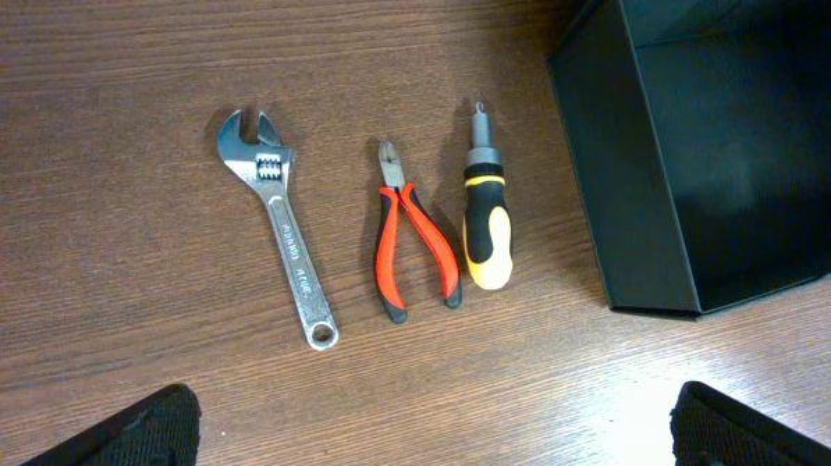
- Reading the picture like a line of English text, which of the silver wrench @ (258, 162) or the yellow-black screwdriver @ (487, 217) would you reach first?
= the silver wrench
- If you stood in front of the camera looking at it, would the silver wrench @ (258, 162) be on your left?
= no
